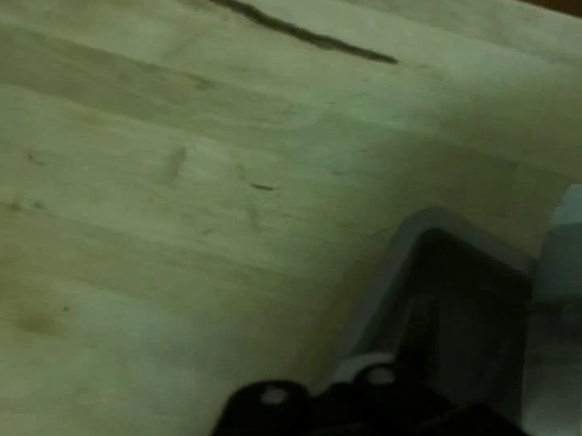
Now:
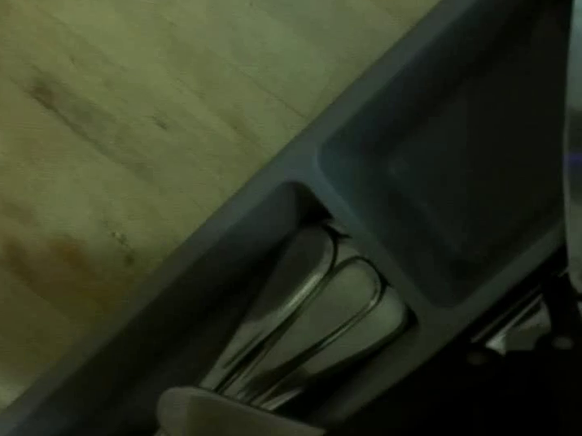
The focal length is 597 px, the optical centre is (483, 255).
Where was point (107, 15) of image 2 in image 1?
[24, 419]
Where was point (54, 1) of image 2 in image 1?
out of view
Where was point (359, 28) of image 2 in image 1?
[262, 352]
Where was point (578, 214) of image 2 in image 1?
moved
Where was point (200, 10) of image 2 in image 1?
[114, 385]
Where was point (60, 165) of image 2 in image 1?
out of view
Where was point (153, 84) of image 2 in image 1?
out of view
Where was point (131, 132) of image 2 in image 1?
out of view
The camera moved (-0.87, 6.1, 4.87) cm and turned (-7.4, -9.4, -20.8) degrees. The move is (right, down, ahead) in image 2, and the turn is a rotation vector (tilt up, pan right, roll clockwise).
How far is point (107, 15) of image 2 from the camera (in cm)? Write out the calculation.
Match in image 1: (24, 419)
Lens distortion: small
Without the rotation = (24, 419) rotated by (7.4, 9.4, 20.8) degrees = (154, 191)
Disparity in y = 191 - 15 = 176 px
Pixels from centre = 191 - 255 = -64 px
Depth = (focal length × move down - pixels from centre × move ahead) / disparity = (597 × 6.1 - (-64) × 4.87) / 176 = (3641.7 - (-311.68)) / 176 = 3953.38 / 176 = 22.5 cm
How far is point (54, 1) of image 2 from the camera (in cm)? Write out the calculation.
Match in image 1: out of view, so can't triangulate
Estimated depth ≈ 22.5 cm
